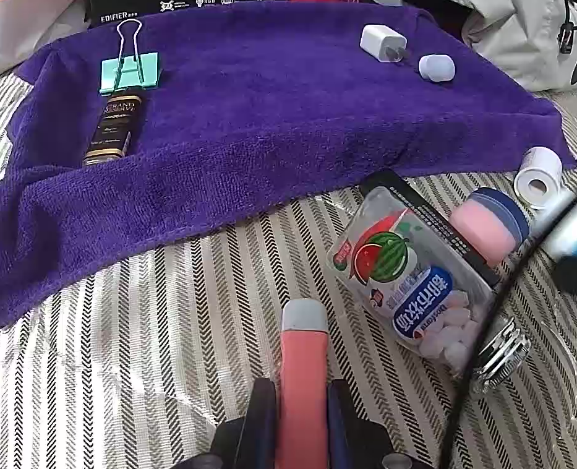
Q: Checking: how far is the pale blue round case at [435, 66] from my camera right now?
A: 0.267 m.
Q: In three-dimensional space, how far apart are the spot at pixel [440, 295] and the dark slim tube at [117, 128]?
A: 0.182 m.
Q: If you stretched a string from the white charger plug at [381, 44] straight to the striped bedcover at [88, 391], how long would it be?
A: 0.311 m.
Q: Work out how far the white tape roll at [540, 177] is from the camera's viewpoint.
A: 0.187 m.
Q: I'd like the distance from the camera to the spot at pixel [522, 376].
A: 0.128 m.
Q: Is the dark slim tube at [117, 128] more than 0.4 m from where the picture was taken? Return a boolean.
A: False
